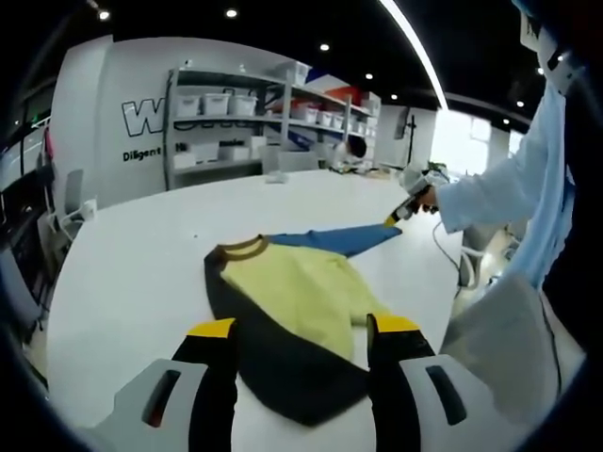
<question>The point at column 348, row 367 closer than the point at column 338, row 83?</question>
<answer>Yep</answer>
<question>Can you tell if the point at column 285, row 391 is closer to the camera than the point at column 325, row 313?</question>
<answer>Yep</answer>
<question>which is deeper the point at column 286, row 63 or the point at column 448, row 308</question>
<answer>The point at column 286, row 63</answer>
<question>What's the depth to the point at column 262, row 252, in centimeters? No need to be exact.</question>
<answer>44cm</answer>
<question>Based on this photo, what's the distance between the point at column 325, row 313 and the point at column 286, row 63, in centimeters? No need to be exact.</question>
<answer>327cm</answer>
